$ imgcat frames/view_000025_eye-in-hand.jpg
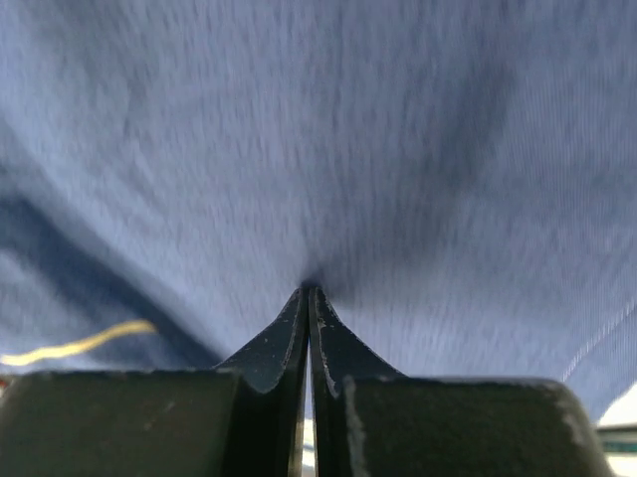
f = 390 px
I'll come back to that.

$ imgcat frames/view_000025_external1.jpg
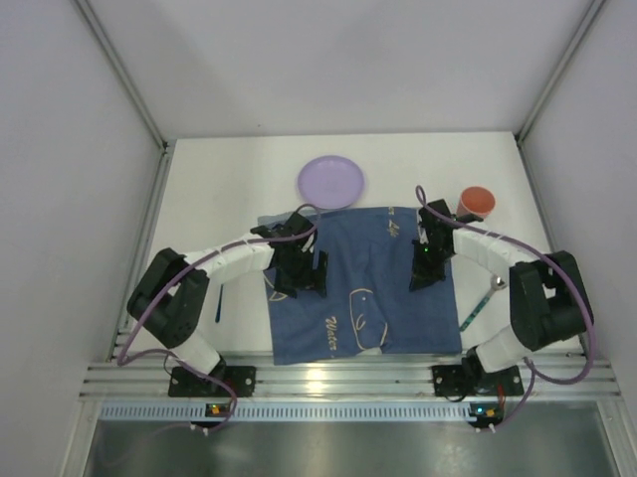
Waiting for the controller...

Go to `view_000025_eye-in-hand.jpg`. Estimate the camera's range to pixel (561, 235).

10.3 cm

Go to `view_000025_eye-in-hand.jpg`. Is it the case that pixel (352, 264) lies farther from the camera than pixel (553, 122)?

Yep

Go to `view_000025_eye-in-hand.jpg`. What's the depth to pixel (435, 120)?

9.1 cm

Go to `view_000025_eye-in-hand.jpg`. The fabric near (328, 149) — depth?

10.3 cm

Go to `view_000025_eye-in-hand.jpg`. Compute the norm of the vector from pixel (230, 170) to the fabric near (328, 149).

3.2 cm

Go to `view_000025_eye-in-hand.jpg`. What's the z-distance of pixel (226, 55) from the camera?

9.1 cm

